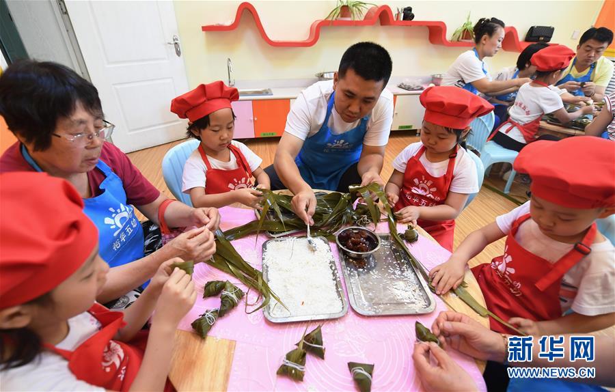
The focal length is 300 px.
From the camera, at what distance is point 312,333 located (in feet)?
2.92

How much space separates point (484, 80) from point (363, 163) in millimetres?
2528

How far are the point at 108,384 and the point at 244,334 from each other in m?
0.36

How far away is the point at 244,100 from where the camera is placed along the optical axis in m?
4.27

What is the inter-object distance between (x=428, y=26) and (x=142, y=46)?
4.29 metres

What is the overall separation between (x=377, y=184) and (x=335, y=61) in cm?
392

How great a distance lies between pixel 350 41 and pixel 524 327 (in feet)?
15.4

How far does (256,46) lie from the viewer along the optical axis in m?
4.52

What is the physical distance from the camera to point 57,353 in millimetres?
698

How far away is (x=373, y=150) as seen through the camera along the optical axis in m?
2.09

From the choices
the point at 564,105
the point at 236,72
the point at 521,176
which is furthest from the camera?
the point at 236,72

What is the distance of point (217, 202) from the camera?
1614 mm

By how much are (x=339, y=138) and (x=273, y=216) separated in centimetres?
87

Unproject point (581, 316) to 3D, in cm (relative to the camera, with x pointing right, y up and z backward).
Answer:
(95, -42, -103)

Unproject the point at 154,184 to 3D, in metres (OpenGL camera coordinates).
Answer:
(-1.83, 0.14, -3.55)

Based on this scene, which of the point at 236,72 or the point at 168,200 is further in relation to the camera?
the point at 236,72

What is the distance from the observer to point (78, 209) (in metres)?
0.65

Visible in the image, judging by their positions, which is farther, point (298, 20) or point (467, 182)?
point (298, 20)

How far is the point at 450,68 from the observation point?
148 inches

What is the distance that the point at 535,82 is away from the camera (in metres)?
3.04

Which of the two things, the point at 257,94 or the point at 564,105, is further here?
the point at 257,94

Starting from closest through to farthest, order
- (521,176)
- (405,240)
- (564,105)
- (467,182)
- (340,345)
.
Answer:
1. (340,345)
2. (405,240)
3. (467,182)
4. (564,105)
5. (521,176)

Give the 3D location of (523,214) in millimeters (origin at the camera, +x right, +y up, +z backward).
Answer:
(927, -78, -1272)
